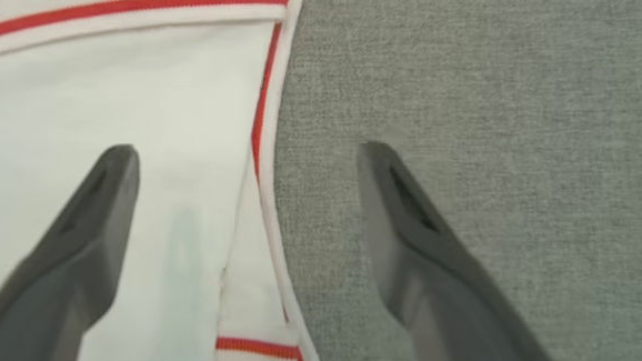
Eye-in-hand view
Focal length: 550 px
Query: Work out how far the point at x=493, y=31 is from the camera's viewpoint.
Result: 17.4 centimetres from the camera.
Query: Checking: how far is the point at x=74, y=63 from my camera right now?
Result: Estimated at 14.0 centimetres.
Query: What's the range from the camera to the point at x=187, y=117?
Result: That's 15.1 centimetres.
